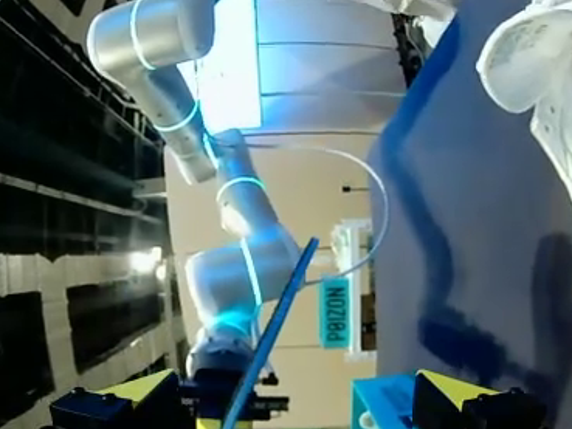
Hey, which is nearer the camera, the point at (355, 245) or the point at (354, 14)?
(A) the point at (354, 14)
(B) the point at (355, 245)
(B) the point at (355, 245)
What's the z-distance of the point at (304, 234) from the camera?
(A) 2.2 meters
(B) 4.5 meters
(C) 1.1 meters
(A) 2.2 meters
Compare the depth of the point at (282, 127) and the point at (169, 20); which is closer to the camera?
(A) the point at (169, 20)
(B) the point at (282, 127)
(A) the point at (169, 20)
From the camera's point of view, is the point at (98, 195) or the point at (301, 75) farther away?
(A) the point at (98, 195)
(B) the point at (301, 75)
(A) the point at (98, 195)
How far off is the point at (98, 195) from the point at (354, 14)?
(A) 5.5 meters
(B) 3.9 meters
(A) 5.5 meters
